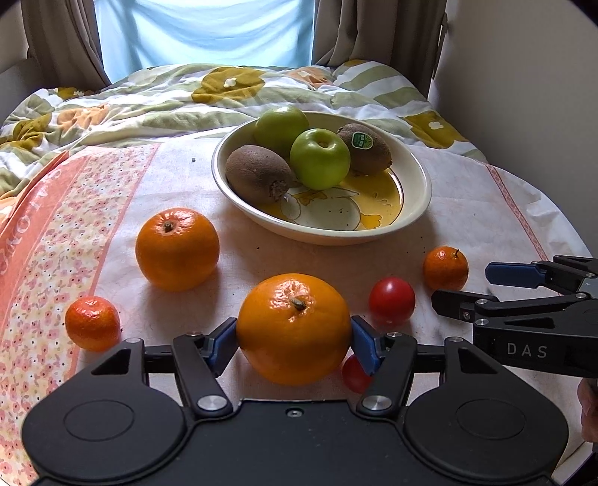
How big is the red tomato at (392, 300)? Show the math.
Real span ≈ 2.9 cm
Edge pixels: (383, 321), (402, 279)
Span in the image = √((402 − 383)² + (321 − 279)²) = 46 px
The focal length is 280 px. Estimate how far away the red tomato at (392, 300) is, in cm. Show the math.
Distance from the camera = focal length × real span ÷ span in the image = 280 × 2.9 ÷ 46 = 17.7 cm
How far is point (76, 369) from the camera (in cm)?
13.8
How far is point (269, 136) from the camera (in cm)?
25.1
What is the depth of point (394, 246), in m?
0.223
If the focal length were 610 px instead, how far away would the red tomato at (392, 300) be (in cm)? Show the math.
Distance from the camera = focal length × real span ÷ span in the image = 610 × 2.9 ÷ 46 = 38.5 cm
